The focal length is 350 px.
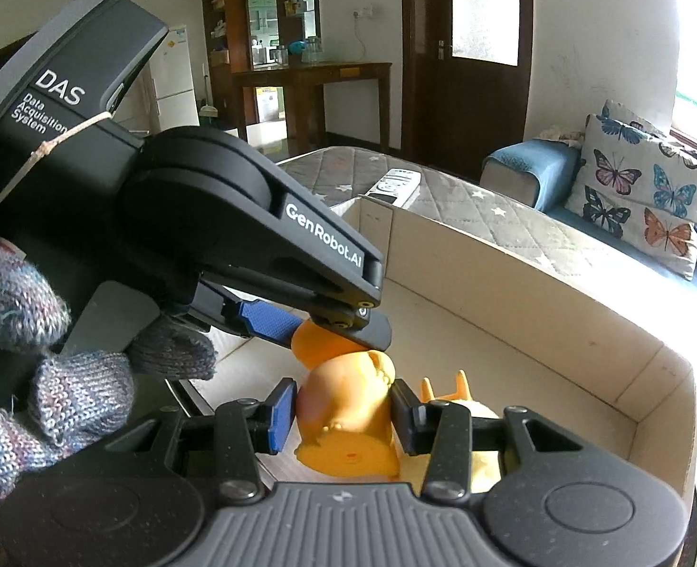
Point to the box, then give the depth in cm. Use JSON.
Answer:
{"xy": [555, 314], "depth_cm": 20.2}

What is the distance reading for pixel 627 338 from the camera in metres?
0.168

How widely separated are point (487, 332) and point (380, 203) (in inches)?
4.88

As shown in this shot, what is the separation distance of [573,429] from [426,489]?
0.186m

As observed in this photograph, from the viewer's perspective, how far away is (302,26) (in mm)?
2642

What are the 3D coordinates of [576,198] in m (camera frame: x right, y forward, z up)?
(0.885, 1.151, 0.341)

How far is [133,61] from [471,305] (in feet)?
0.804

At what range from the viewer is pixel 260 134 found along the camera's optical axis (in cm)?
359.5

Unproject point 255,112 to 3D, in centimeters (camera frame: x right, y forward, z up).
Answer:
(-113.1, 394.8, 212.4)

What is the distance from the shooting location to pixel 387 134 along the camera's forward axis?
7.776 feet

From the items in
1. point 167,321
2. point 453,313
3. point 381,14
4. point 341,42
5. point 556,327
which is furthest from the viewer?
point 341,42

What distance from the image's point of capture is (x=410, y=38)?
184.7 centimetres

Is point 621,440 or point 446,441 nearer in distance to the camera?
point 446,441

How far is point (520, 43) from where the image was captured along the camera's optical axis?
1.405 meters

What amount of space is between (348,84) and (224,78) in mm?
2459

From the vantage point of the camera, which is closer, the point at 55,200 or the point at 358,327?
the point at 55,200

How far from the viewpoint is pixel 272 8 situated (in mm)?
3455

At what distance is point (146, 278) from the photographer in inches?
3.80
